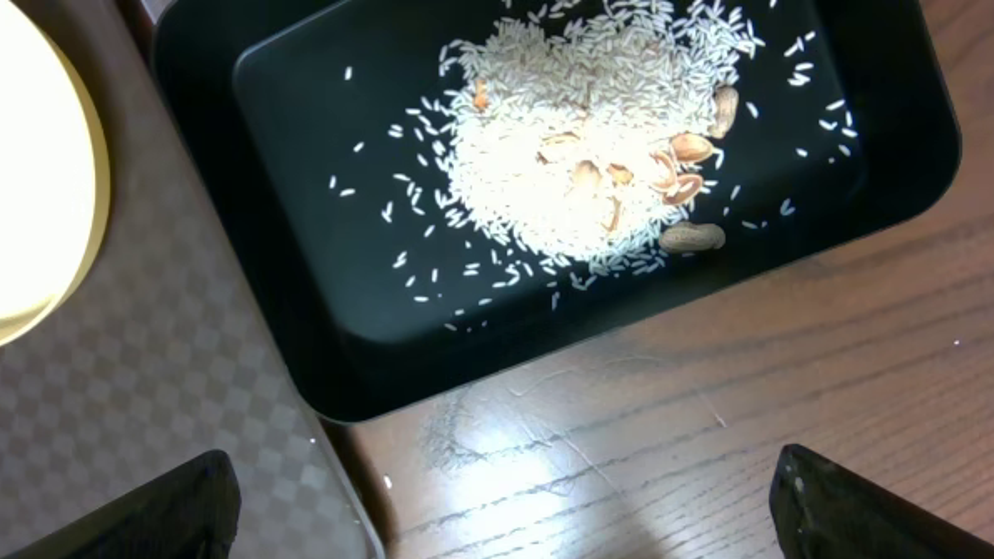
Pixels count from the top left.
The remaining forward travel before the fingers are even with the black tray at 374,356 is 6.3 in.
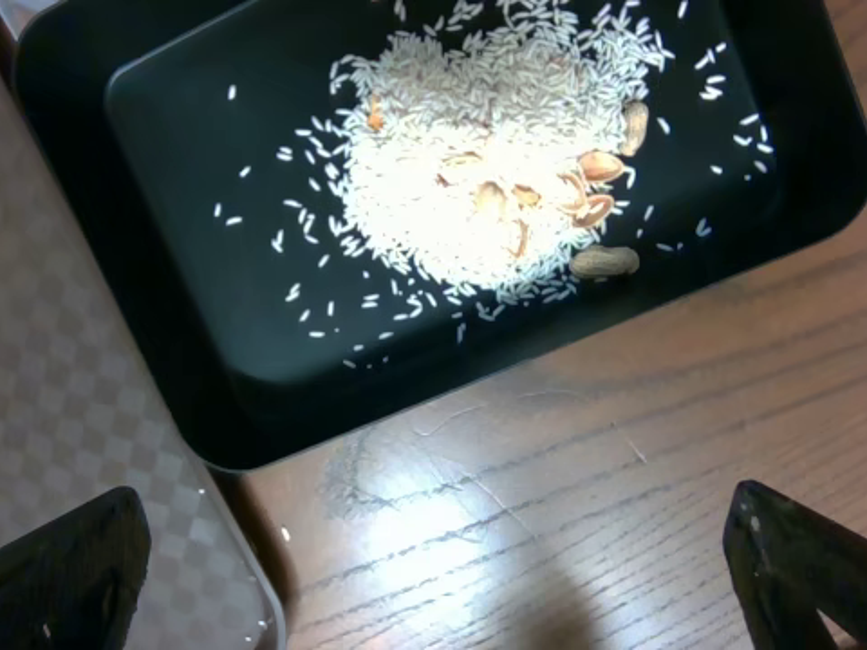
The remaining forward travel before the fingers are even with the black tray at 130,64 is 7.8 in.
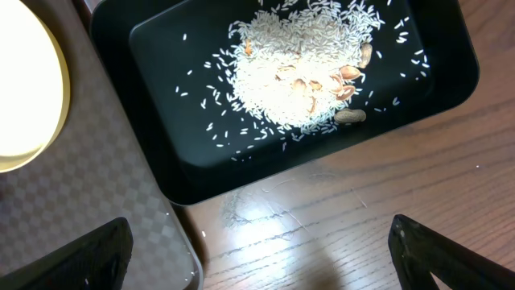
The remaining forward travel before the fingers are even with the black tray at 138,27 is 8.0 in.
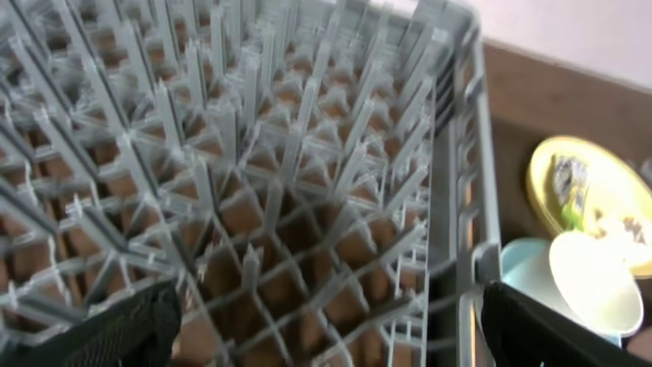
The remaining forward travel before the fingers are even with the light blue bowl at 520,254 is 6.9 in.
